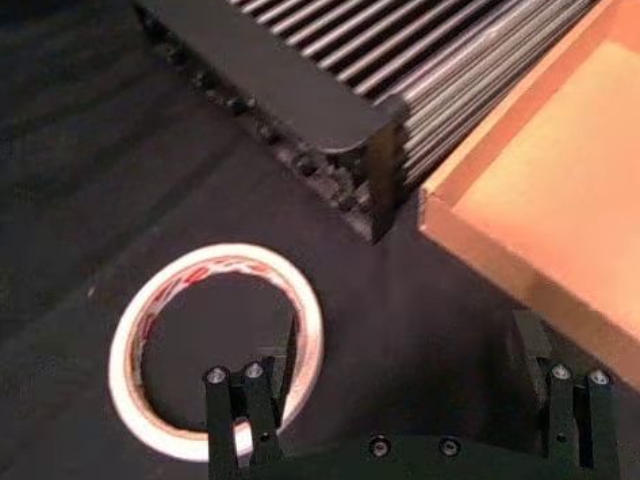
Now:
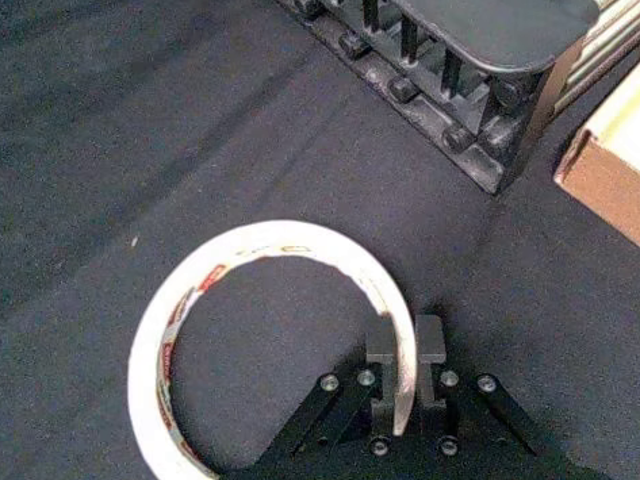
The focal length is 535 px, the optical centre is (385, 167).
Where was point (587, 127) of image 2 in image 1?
[424, 186]
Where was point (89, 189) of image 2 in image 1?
[58, 254]
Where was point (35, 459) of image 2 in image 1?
[8, 462]
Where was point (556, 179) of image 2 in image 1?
[421, 227]
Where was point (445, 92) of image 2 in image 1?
[331, 166]
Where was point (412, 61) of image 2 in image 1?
[307, 144]
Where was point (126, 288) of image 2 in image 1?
[85, 328]
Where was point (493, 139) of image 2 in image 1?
[360, 199]
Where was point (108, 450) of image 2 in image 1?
[67, 452]
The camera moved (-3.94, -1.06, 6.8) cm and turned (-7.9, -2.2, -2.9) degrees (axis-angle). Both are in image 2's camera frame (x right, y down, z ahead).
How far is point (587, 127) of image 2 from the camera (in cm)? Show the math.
Match in image 1: (424, 186)
Lens distortion: small
With the camera's turn undone = (424, 186) rotated by (7.9, 2.2, 2.9) degrees = (446, 114)
Shift in x = 446 − 587 = -141 px
Pixels from centre = 446 − 385 = 61 px
Depth = (focal length × move right − pixels from centre × move ahead) ÷ shift = (535 × (-3.94) − 61 × 6.8) ÷ (-141) = (-2107.9 − 414.8) ÷ (-141) = -2522.7 ÷ (-141) = 17.9 cm
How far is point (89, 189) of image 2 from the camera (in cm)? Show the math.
Match in image 1: (58, 254)
Lens distortion: small
With the camera's turn undone = (58, 254) rotated by (7.9, 2.2, 2.9) degrees = (87, 163)
Shift in y = 163 − 189 = -26 px
Pixels from centre = 163 − 167 = -4 px
Depth = (focal length × move down − pixels from centre × move ahead) ÷ shift = (535 × (-1.06) − (-4) × 6.8) ÷ (-26) = (-567.1 − (-27.2)) ÷ (-26) = -539.9 ÷ (-26) = 20.8 cm
